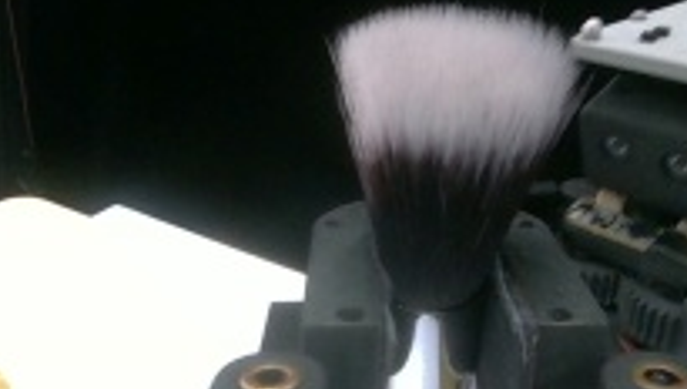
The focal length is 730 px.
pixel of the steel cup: Not in this picture
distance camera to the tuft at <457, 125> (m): 0.081
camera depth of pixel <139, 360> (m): 0.433
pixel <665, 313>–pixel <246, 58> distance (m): 1.189
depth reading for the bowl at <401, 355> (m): Not in the image
